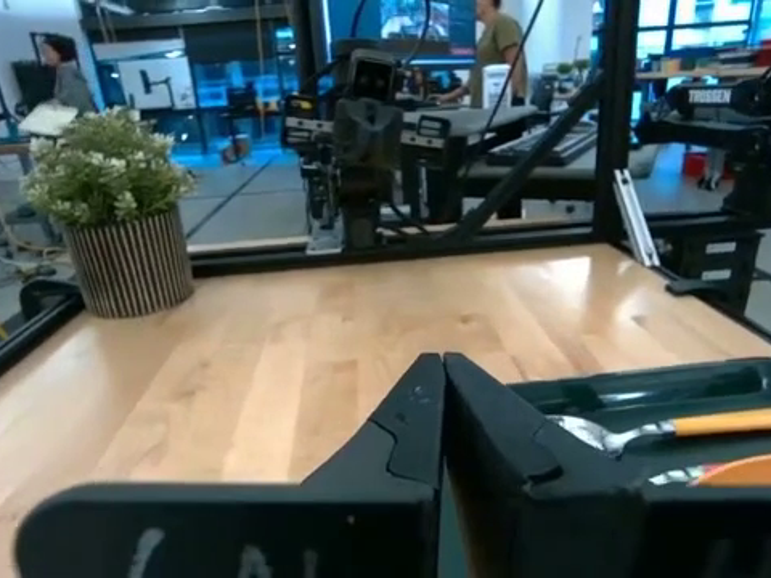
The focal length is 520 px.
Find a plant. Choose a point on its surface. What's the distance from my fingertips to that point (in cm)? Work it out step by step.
Where the fingertips would meet: at (442, 384), depth: about 11.0 cm
Plant: at (106, 179), depth: about 54.5 cm
Ahead = object depth - fingertip depth = 54.5 - 11.0 = 43.5 cm
Right of the fingertips: about -31.4 cm
Down from the fingertips: about -14.0 cm
Straight-line distance = sqrt(ahead^2 + right^2 + down^2) = sqrt(43.5^2 + (-31.4)^2 + (-14.0)^2) = 55.4 cm
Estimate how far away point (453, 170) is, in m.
1.045
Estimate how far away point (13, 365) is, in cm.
51.8
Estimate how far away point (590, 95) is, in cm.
69.3
